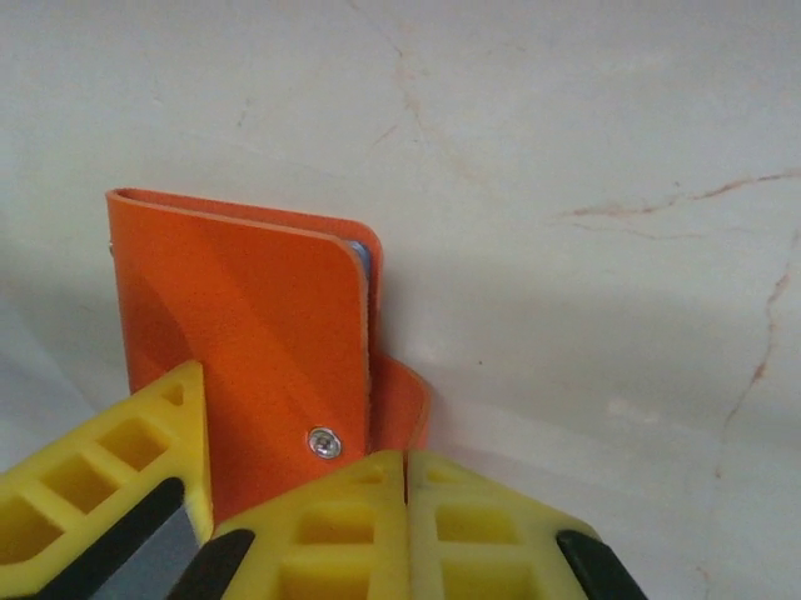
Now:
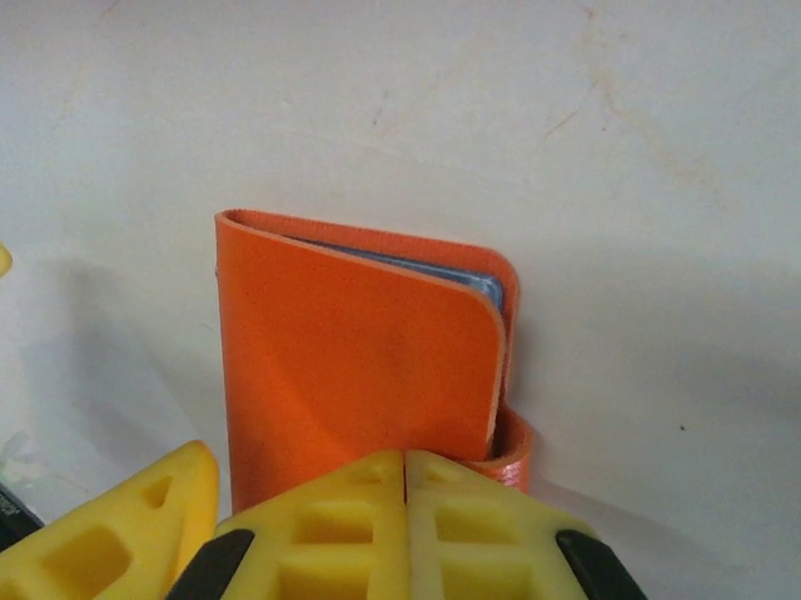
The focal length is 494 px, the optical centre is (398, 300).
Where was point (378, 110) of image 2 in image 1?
[242, 114]
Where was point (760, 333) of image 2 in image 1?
[522, 290]
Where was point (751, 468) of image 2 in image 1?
[523, 386]
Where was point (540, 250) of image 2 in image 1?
[375, 232]
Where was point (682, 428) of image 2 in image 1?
[480, 362]
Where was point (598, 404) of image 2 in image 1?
[423, 350]
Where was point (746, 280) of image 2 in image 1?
[512, 253]
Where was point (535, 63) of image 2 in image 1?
[364, 86]
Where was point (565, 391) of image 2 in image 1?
[399, 342]
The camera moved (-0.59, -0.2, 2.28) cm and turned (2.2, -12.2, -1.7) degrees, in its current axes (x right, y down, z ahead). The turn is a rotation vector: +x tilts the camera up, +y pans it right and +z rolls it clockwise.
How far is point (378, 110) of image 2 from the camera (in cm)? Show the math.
In image 1: (242, 114)
Lens distortion: small
With the camera's turn undone = (242, 114) rotated by (-2.2, 12.2, 1.7) degrees = (358, 140)
Disparity in y = 140 − 110 = 30 px
Pixels from centre = 140 − 300 = -160 px
Depth = (focal length × move down − pixels from centre × move ahead) ÷ disparity = (494 × (-0.2) − (-160) × 2.28) ÷ 30 = (-98.8 − (-364.8)) ÷ 30 = 266 ÷ 30 = 8.9 cm
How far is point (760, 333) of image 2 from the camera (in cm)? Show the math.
In image 1: (522, 290)
Lens distortion: small
With the camera's turn undone = (522, 290) rotated by (-2.2, 12.2, 1.7) degrees = (642, 315)
Disparity in x = 642 − 760 = -118 px
Pixels from centre = 642 − 398 = 244 px
Depth = (focal length × move right − pixels from centre × move ahead) ÷ disparity = (494 × (-0.59) − 244 × 2.28) ÷ (-118) = (-291.46 − 556.32) ÷ (-118) = -847.78 ÷ (-118) = 7.2 cm
